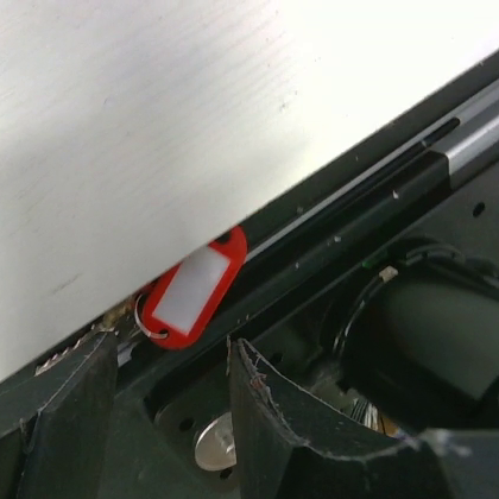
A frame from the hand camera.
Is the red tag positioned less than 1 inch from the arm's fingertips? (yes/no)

yes

